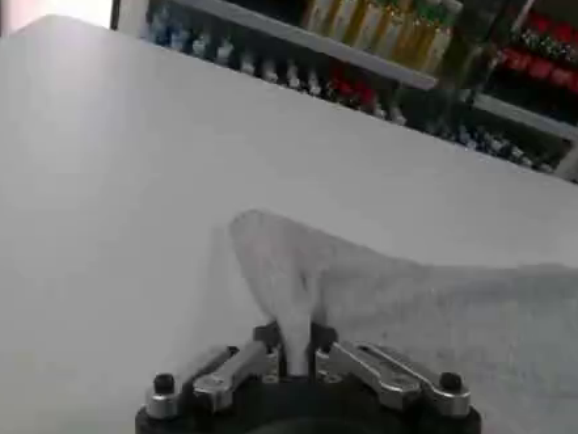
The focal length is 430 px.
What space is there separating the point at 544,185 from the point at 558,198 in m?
0.032

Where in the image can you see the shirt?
[299, 293]

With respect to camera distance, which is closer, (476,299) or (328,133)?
(476,299)

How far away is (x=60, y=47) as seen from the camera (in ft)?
1.428

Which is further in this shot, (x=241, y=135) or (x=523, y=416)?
(x=241, y=135)

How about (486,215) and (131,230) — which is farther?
(486,215)

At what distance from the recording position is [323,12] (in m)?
1.225

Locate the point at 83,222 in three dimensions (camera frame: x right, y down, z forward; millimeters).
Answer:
(-122, 3, 250)

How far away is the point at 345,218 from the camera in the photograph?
35.9 cm

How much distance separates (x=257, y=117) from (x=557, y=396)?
0.352m

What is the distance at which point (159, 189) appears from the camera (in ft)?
0.990

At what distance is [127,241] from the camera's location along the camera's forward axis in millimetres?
251

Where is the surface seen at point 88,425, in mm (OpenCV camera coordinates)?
(-79, 82, 162)

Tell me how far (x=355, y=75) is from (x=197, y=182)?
4.080ft

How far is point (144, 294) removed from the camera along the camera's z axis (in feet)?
0.735

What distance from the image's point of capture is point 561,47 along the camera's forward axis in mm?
1328

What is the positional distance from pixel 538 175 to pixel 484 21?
73.8cm

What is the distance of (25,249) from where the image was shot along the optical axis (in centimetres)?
21.9
